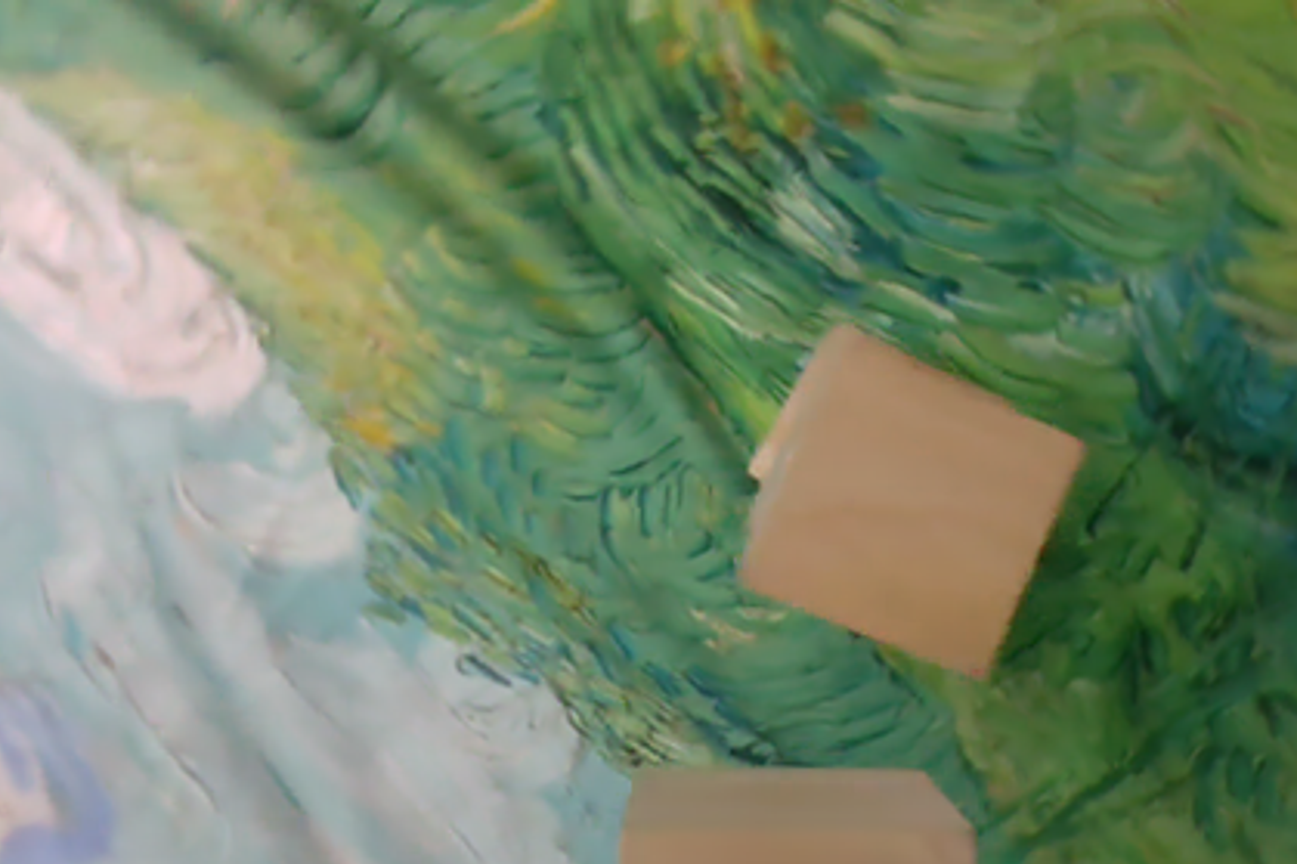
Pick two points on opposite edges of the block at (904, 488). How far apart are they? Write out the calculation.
True size ≈ 5.9 cm
Edges: (845, 624), (953, 378)
Size in the image = √((953 − 845)² + (624 − 378)²) = 269 px
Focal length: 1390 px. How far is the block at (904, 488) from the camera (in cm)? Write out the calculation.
Depth = focal length × true size / size in the image = 1390 × 5.9 / 269 = 30.5 cm
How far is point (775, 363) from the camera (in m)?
0.534
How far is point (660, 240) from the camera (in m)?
0.529
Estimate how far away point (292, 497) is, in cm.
53.6
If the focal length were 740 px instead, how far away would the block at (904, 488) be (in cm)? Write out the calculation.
Depth = focal length × true size / size in the image = 740 × 5.9 / 269 = 16.2 cm
